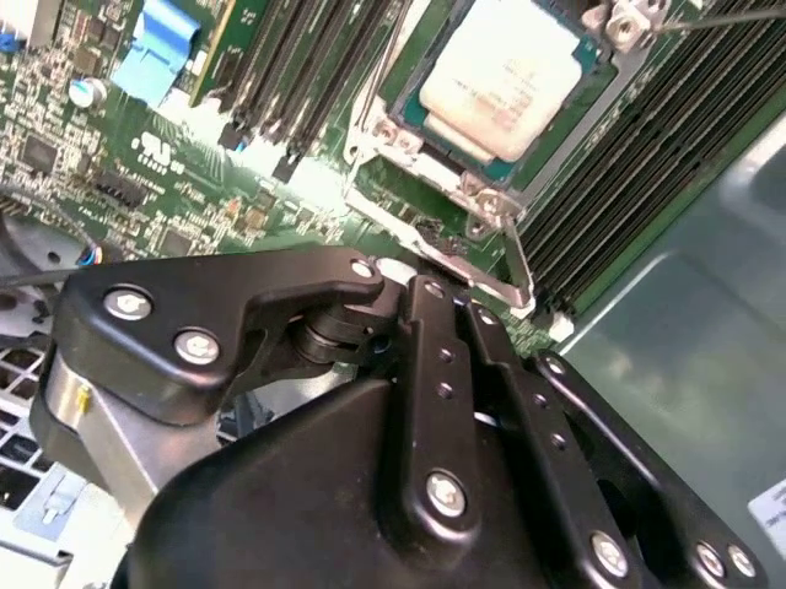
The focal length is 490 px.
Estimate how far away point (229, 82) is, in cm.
16.2
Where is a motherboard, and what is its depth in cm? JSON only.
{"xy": [147, 160], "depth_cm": 18.5}
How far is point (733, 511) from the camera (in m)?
0.120
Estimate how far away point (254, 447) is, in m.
0.064
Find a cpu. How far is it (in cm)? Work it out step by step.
Position in the image: (500, 76)
Edge pixels: (433, 41), (549, 123)
Size in the image = sqrt((549 - 433)**2 + (123 - 41)**2) = 142 px
True size ~ 4.8 cm
Depth = focal length * true size / size in the image = 490 * 4.8 / 142 = 16.6 cm
